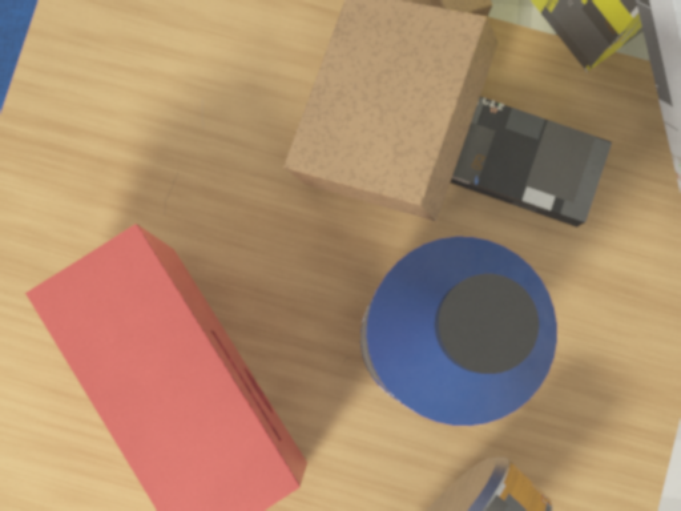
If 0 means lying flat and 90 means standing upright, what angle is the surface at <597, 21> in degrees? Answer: 90
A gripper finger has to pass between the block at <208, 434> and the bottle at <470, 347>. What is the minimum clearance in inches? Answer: 2.0
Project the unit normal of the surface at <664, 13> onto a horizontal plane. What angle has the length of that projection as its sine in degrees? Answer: 90
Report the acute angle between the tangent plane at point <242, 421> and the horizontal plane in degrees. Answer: 0
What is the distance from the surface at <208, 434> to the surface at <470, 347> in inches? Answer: 5.8
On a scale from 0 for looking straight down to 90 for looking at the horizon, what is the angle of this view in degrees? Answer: 6
